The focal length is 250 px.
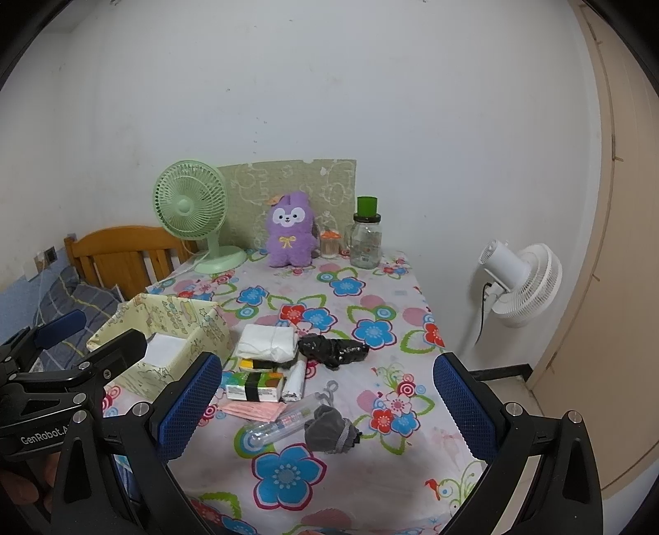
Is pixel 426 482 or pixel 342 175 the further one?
pixel 342 175

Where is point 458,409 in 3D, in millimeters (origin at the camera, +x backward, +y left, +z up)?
(-80, -51, -49)

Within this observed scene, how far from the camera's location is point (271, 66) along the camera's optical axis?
53.9cm

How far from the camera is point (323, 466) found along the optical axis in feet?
0.774

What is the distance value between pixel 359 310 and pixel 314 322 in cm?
9.7

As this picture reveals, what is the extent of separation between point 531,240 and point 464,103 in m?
0.553

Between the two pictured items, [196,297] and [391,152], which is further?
[391,152]

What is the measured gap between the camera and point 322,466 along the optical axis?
0.235 meters

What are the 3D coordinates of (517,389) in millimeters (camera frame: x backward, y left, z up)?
(-1022, -1059, -597)

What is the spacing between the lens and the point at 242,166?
70.2 cm

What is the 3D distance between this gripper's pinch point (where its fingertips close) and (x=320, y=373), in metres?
0.261

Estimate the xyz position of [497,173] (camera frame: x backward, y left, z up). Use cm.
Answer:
(-63.7, -55.5, 35.6)

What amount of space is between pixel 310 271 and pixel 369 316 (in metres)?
0.237

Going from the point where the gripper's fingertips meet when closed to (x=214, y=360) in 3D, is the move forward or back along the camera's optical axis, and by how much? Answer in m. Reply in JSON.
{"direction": "back", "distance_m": 0.031}

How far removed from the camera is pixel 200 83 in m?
0.555

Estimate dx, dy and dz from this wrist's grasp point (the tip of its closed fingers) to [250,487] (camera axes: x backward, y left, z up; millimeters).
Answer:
(-75, 87, -193)

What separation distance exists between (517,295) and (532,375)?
83.4cm

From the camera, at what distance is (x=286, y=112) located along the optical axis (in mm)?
616

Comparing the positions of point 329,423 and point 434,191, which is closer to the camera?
point 329,423

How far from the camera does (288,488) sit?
0.681 feet

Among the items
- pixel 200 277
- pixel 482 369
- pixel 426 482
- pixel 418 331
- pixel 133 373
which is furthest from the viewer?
pixel 482 369

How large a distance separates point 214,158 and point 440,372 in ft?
2.757

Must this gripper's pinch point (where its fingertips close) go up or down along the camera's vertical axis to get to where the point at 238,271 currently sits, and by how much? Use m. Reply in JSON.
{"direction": "up", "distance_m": 0.066}

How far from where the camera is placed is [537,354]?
100.3cm

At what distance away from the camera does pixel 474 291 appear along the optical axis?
847mm

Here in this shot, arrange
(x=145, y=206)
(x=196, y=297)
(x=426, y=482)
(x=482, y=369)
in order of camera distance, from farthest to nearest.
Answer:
(x=482, y=369), (x=145, y=206), (x=196, y=297), (x=426, y=482)

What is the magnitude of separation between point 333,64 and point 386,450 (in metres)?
0.879
